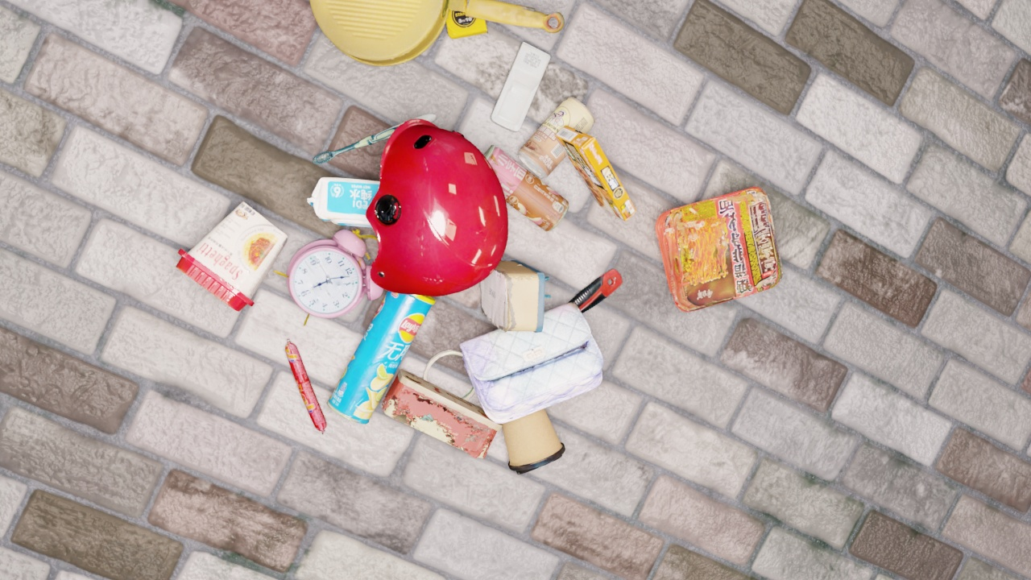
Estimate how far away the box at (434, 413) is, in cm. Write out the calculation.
Edge pixels: (388, 389), (492, 440)
Physical size across the line of sight ≈ 17.1 cm
Size in the image = sqrt((492 - 388)^2 + (440 - 389)^2) = 116 px
Focal length ≈ 740 px
Distance = focal length * physical size / size in the image = 740 * 17.1 / 116 = 109.1 cm
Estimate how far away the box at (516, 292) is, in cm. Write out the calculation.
Edge pixels: (512, 261), (512, 331)
Physical size across the line of sight ≈ 10.0 cm
Size in the image = 331 - 261 = 70 px
Distance = focal length * physical size / size in the image = 740 * 10.0 / 70 = 105.7 cm
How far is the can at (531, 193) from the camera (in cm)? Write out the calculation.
Edge pixels: (484, 153), (564, 215)
Physical size across the line of sight ≈ 15.1 cm
Size in the image = sqrt((564 - 484)^2 + (215 - 153)^2) = 101 px
Distance = focal length * physical size / size in the image = 740 * 15.1 / 101 = 110.6 cm
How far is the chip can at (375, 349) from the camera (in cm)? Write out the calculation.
Edge pixels: (414, 294), (348, 418)
Physical size across the line of sight ≈ 20.7 cm
Size in the image = sqrt((414 - 348)^2 + (418 - 294)^2) = 140 px
Distance = focal length * physical size / size in the image = 740 * 20.7 / 140 = 109.4 cm
